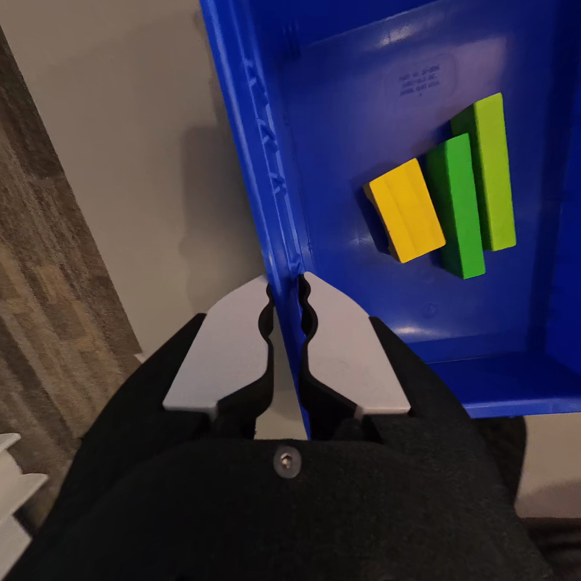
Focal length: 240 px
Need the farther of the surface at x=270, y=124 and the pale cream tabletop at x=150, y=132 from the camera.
the pale cream tabletop at x=150, y=132

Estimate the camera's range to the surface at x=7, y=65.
approximately 0.841 metres

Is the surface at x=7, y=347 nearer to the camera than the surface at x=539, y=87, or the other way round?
the surface at x=539, y=87

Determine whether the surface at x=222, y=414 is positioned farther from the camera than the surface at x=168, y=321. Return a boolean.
false

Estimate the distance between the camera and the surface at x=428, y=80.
approximately 0.162 metres

